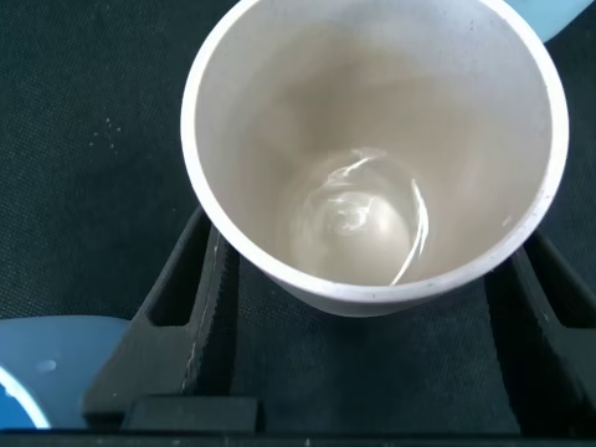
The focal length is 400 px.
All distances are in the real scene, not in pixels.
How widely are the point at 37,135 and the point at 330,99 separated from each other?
15.6 centimetres

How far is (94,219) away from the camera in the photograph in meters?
0.20

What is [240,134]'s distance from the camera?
114mm

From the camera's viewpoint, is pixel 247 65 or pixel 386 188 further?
pixel 386 188

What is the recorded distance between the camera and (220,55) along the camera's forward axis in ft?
0.31

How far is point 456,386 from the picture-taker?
176mm

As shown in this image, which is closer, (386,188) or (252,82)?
(252,82)

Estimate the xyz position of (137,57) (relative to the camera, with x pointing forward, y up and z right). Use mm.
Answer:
(203, 83, -80)

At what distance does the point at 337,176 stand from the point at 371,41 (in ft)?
0.20

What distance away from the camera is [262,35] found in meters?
0.10

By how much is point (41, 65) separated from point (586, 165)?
27.2cm

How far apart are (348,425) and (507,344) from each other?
106mm

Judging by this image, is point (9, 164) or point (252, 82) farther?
point (9, 164)

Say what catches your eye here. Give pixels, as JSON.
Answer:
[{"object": "little water", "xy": [358, 224]}]

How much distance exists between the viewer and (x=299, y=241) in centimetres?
15.9

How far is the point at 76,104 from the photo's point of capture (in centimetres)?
20.4

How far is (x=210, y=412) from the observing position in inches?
2.66

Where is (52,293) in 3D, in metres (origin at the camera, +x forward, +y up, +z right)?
(0.194, -0.033, -0.115)
